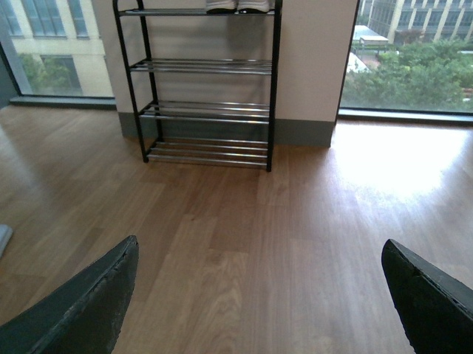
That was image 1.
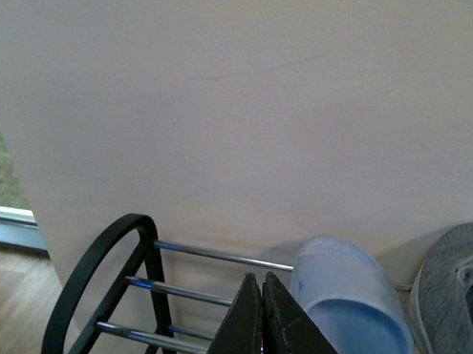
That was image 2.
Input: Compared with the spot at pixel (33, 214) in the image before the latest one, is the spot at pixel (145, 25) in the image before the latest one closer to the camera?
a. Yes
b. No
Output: b.
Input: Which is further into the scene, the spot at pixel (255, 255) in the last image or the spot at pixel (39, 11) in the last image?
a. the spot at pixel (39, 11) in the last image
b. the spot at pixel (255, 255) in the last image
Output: b.
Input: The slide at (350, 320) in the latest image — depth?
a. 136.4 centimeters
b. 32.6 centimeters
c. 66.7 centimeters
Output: b.
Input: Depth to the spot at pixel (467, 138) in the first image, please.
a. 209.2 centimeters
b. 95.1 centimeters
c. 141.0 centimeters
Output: c.
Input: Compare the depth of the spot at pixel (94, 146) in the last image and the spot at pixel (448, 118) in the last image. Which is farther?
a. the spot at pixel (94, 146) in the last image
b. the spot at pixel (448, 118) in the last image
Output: a.
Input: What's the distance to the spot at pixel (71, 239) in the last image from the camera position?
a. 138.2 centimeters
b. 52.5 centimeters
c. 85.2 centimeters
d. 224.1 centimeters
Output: b.
